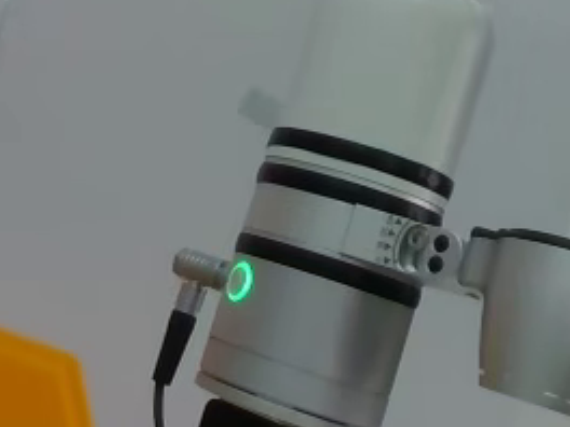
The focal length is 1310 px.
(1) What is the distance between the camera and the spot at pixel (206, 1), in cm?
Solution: 87.1 cm
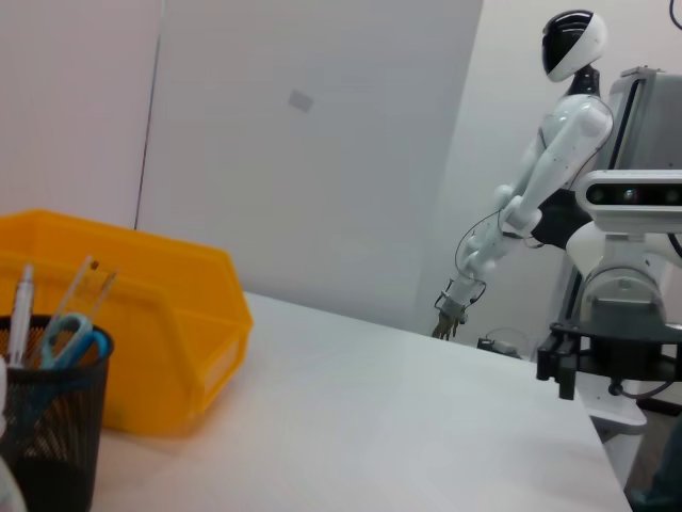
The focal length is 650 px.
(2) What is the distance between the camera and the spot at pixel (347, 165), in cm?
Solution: 84.8 cm
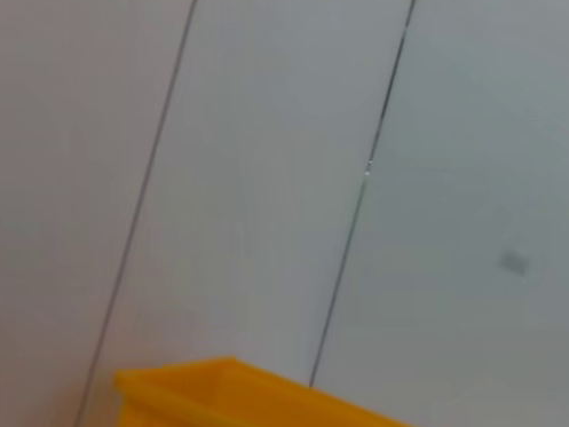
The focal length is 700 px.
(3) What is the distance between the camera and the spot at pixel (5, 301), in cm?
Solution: 43.6 cm
